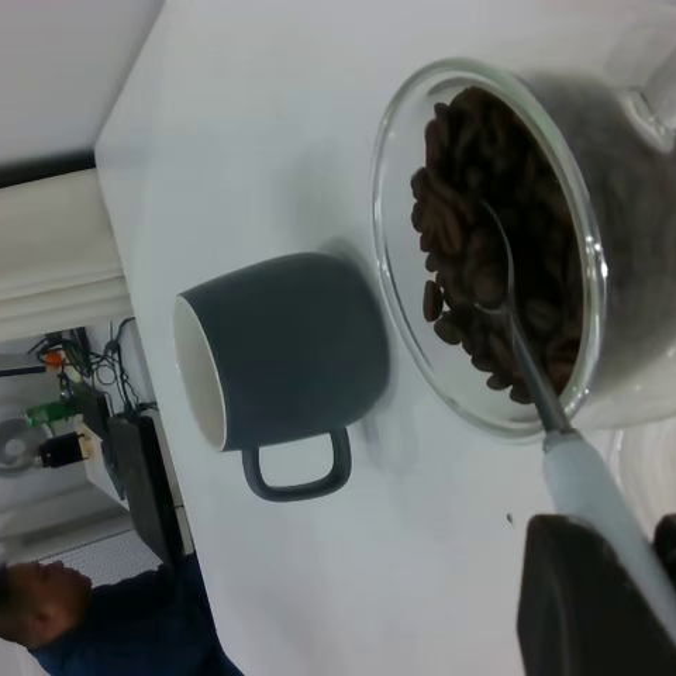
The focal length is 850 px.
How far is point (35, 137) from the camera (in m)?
0.85
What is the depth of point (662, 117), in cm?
17.0
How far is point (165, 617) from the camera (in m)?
2.03
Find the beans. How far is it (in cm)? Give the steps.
Pixel: (490, 247)
Opposite edges: (474, 88), (517, 402)
Size in pixels = √((517 - 474)² + (402 - 88)²) = 317 px
Physical size ≈ 7.6 cm
Depth = focal length × physical size / size in pixels = 850 × 7.6 / 317 = 20.4 cm
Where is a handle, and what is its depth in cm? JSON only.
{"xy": [604, 516], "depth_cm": 12.3}
